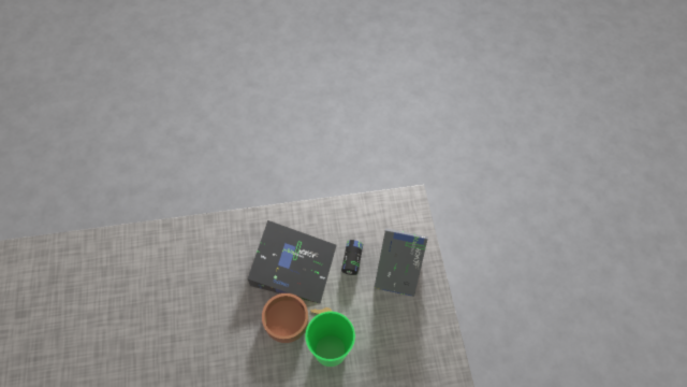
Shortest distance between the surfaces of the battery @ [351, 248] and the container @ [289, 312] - 0.097 m
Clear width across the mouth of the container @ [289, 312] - 0.075 m
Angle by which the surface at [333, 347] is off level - 0°
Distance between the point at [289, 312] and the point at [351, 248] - 0.168 m
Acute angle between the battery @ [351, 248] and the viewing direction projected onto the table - 9°
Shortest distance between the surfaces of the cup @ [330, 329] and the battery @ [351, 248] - 0.116 m
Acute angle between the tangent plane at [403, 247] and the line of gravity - 36°
